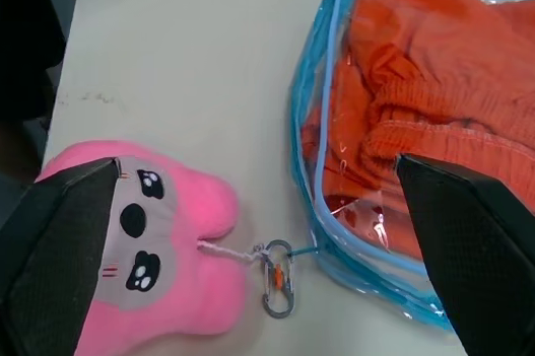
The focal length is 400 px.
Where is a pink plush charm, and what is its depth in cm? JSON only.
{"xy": [159, 286], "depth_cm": 14.7}
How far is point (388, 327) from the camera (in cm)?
16.8
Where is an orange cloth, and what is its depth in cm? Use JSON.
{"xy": [448, 76], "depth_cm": 21.4}
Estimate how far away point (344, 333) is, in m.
0.169
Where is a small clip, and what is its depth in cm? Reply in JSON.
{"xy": [279, 279], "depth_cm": 18.3}
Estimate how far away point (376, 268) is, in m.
0.163
